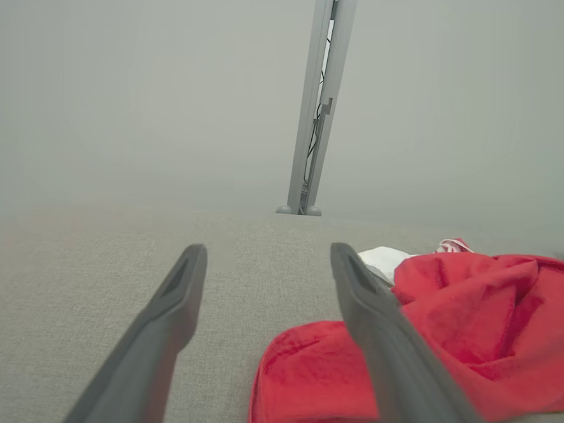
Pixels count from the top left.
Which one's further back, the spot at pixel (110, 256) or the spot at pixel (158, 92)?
The spot at pixel (158, 92) is further away.
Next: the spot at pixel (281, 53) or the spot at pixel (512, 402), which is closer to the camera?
The spot at pixel (512, 402) is in front.
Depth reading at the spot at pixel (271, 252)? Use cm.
It's about 37.2 cm away.
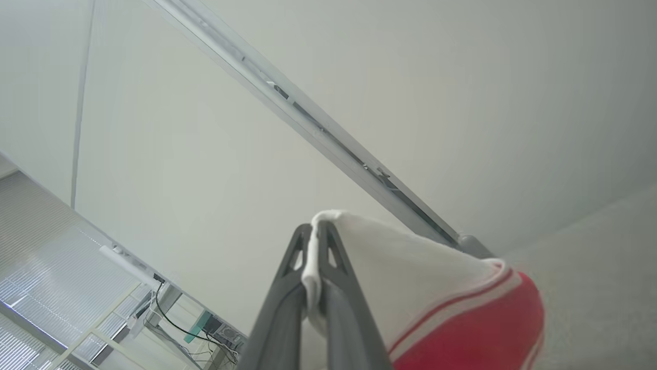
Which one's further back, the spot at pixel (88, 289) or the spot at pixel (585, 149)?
The spot at pixel (88, 289) is further away.
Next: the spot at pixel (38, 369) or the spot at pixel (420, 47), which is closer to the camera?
The spot at pixel (420, 47) is in front.
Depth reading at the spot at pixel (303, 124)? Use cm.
It's about 62.8 cm away.
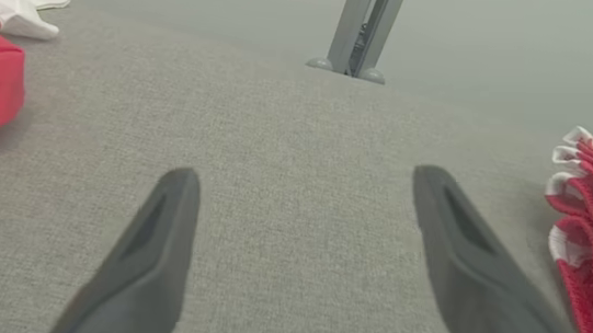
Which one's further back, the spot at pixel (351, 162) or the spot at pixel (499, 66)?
The spot at pixel (499, 66) is further away.
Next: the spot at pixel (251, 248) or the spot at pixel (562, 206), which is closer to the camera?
The spot at pixel (251, 248) is in front.
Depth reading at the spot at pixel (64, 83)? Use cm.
It's about 32.1 cm away.
